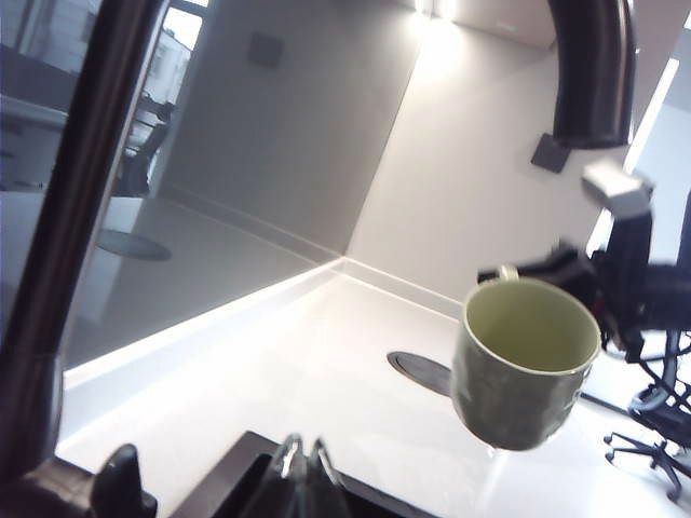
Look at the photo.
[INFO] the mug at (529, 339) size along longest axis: 12.3 centimeters.
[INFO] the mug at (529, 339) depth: 37.6 centimeters.
